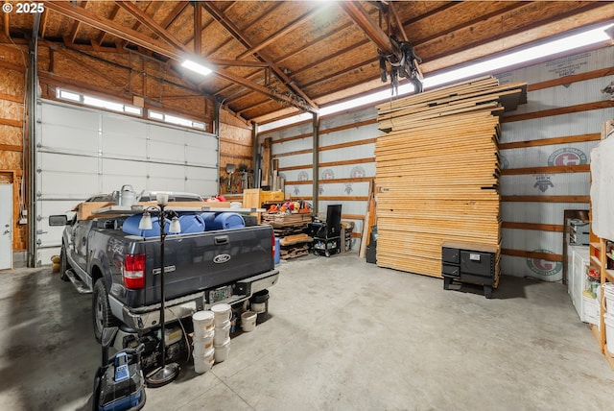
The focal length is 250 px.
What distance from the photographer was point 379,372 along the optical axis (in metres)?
2.41

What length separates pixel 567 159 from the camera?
509 cm

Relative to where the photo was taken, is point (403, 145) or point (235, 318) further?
point (403, 145)

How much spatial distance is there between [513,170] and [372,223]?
357 centimetres

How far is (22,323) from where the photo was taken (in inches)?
131

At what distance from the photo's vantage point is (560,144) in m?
5.17

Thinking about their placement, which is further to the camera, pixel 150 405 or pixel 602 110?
pixel 602 110

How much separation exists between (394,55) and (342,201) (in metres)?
4.64

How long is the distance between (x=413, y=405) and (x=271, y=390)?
3.86 ft

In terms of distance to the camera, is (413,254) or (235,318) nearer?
(235,318)

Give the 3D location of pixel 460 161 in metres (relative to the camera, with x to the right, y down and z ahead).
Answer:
(3.06, -0.87, 5.00)

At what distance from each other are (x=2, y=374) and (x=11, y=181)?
6260 millimetres

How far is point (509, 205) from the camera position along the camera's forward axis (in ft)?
18.6

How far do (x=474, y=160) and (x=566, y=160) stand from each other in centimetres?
207

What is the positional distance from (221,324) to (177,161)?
7.91 metres

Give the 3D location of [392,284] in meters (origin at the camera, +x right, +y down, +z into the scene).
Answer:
(1.70, 1.57, 4.95)

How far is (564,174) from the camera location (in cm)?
512

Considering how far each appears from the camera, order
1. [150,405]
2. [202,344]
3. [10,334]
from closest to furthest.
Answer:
[150,405] → [202,344] → [10,334]

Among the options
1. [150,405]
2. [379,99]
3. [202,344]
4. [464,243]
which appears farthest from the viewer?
[379,99]

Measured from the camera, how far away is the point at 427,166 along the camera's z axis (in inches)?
213

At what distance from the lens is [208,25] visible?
6605 mm

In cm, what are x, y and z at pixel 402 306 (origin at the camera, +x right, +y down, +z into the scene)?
(149, 158, 391)

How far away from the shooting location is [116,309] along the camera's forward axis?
225 cm
